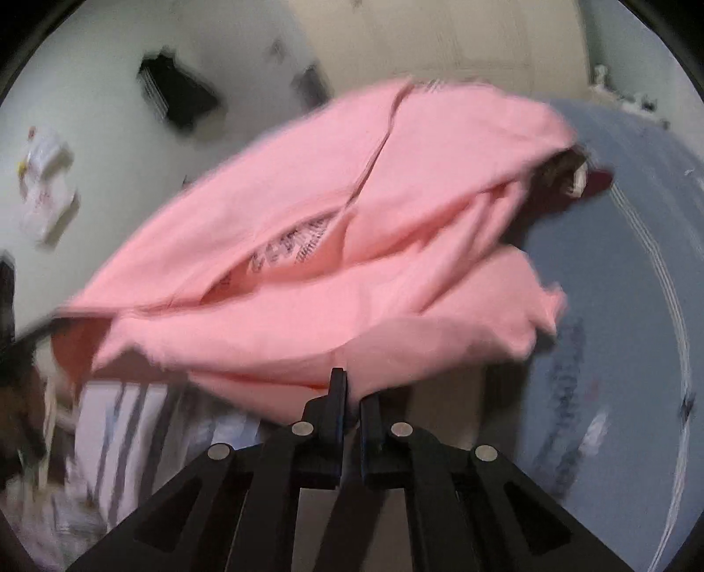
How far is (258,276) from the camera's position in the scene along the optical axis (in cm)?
15.4

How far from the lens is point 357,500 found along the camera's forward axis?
183mm

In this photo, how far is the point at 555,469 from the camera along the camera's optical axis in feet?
0.459

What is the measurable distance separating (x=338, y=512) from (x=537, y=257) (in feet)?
1.077

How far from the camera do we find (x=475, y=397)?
0.203m

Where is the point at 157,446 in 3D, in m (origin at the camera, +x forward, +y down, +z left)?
(0.271, 0.201, 0.274)

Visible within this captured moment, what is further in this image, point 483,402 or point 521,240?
point 521,240

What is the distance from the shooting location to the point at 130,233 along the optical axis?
1398 millimetres

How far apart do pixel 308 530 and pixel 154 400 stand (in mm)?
311

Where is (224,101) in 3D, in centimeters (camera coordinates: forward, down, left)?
(180.0, -187.7, 117.8)

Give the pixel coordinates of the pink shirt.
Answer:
(334,246)

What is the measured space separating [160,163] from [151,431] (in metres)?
2.111

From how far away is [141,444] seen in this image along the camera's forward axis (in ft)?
0.922

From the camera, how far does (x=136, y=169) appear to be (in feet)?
4.333

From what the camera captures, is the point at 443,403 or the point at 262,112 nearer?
the point at 443,403

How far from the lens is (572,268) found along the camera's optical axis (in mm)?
232

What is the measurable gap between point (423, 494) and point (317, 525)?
20.0cm

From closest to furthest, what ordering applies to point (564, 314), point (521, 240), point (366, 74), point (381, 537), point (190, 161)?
point (381, 537) → point (564, 314) → point (521, 240) → point (366, 74) → point (190, 161)
